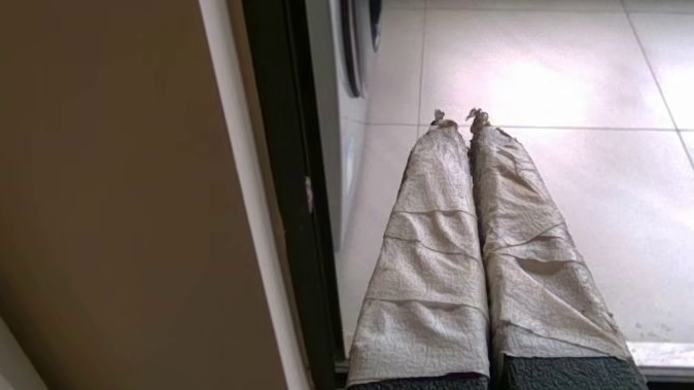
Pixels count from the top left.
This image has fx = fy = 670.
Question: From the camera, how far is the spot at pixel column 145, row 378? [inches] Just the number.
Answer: 27.6

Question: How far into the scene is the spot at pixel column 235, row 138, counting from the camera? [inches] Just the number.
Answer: 20.2

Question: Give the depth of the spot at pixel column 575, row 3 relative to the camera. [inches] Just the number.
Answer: 70.4

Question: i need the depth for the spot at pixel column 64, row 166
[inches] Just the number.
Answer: 19.9

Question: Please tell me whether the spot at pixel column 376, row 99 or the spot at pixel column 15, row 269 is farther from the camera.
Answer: spot at pixel column 376, row 99

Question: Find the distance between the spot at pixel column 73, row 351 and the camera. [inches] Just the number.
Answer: 25.9

